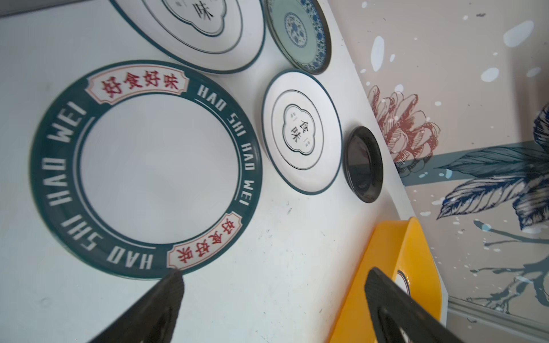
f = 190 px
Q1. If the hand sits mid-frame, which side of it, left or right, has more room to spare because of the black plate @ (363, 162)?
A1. left

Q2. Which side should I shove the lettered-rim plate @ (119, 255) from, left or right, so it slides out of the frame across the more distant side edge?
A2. left

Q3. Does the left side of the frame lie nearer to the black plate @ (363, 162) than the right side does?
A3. no

